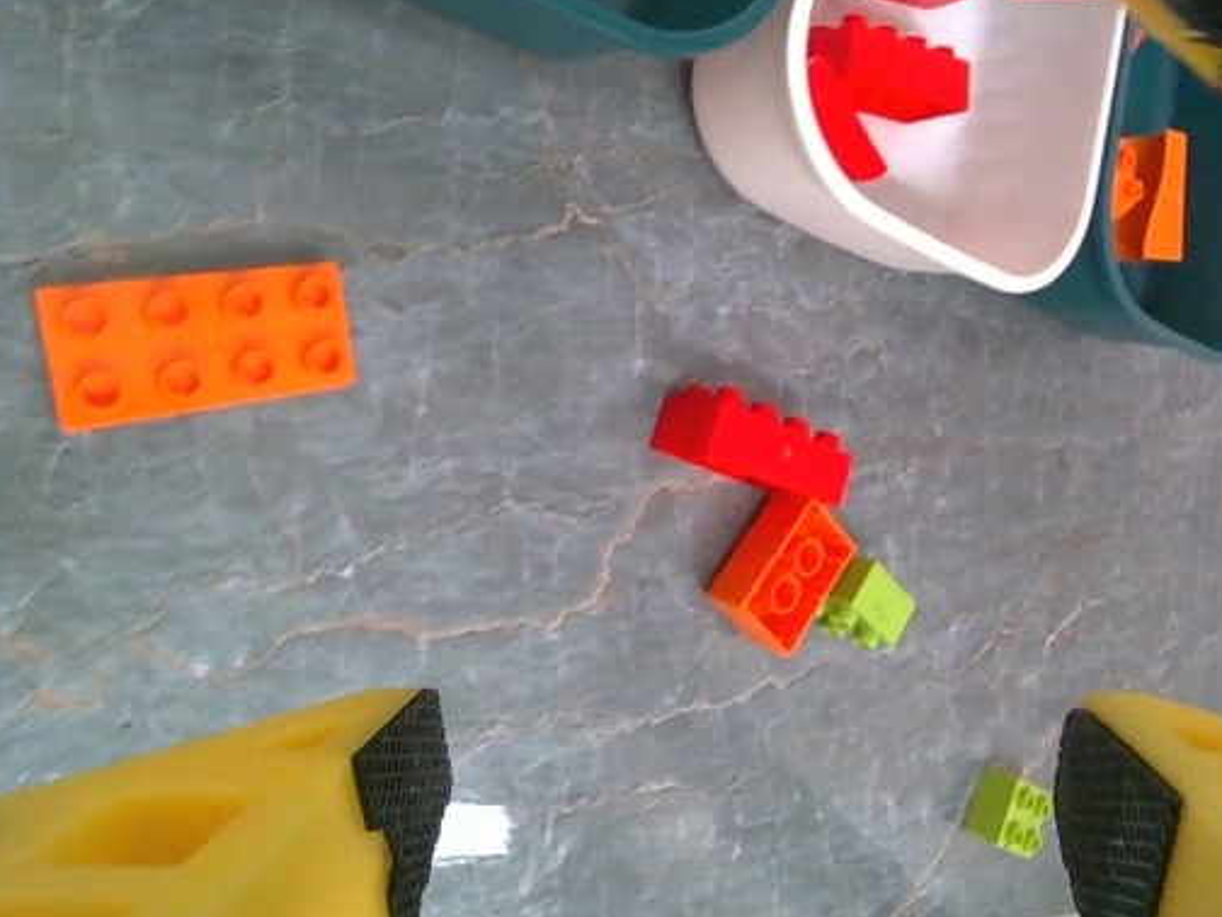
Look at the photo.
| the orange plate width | 3.1 centimetres. |
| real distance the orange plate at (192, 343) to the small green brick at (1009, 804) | 38.7 centimetres. |
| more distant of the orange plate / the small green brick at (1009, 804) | The small green brick. |
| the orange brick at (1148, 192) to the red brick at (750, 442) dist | 27.8 centimetres. |
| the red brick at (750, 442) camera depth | 30.4 centimetres. |
